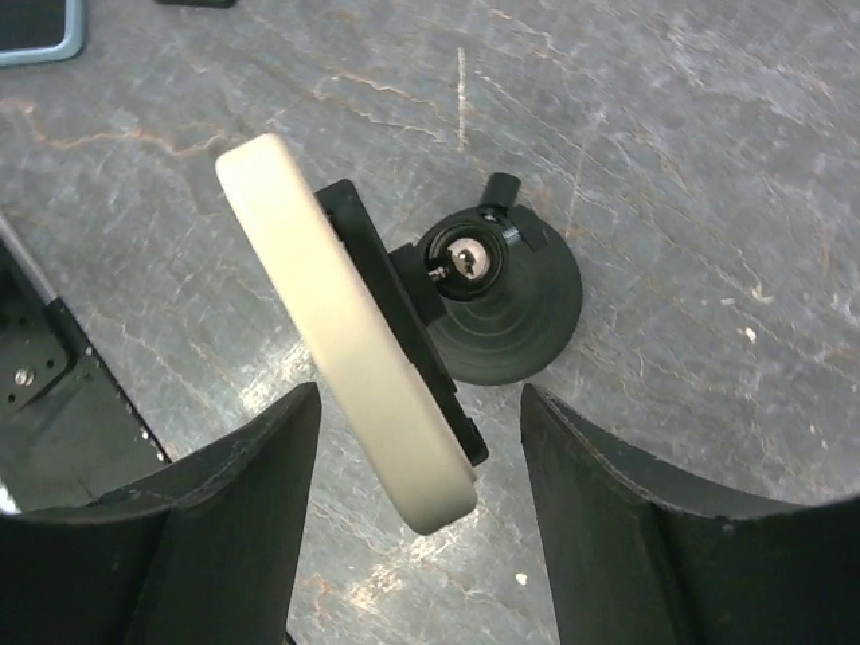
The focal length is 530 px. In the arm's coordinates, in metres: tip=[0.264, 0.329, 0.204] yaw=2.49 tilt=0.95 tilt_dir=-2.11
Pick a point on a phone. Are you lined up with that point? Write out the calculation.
Phone: at (40, 30)
Spot straight below the gripper: (420, 396)
Error right in the picture ~ -0.313 m
Error up in the picture ~ 0.259 m
Picture right, in the arm's axes = (cos(yaw), sin(yaw)) = (cos(2.49), sin(2.49)) = (-0.795, 0.606)
Picture up, in the arm's axes = (-sin(yaw), cos(yaw)) = (-0.606, -0.795)
Move = error right * picture right + error up * picture up = -0.313 * (-0.795, 0.606) + 0.259 * (-0.606, -0.795) = (0.092, -0.396) m
Target = tip + move = (0.264, 0.329) + (0.092, -0.396) = (0.356, -0.067) m
Length of the move = sqrt(0.092**2 + (-0.396)**2) = 0.407 m
Lined up (within 0.02 m)? 0.407 >= 0.02, so no
